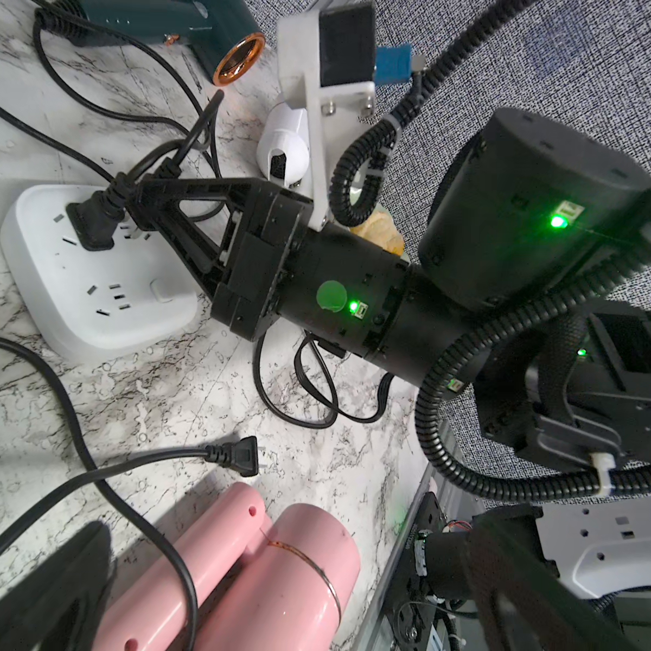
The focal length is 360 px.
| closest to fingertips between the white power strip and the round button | The round button |
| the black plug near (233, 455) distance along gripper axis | 5.2 inches |
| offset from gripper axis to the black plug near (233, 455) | Left by 1.4 inches and down by 4.0 inches |
